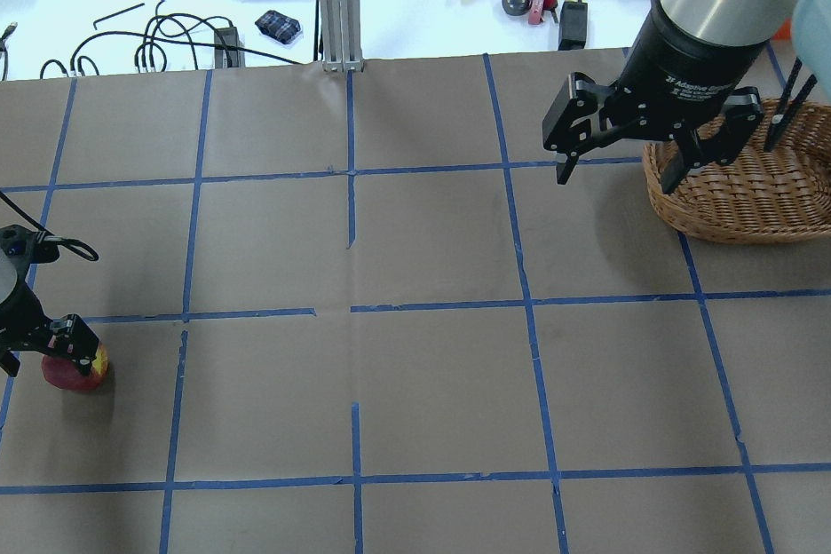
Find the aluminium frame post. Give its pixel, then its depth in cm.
(342, 35), 99.9 cm
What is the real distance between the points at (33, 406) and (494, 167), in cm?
76.5
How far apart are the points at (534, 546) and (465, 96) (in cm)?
70.8
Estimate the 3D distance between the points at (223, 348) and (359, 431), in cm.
22.5
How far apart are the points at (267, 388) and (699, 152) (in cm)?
56.5
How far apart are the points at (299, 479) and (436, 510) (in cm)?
17.5
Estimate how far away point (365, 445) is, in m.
0.803
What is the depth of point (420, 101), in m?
1.034
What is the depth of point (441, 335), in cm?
86.3
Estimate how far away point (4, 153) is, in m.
1.041
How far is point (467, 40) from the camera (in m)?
1.193
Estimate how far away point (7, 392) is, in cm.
86.2
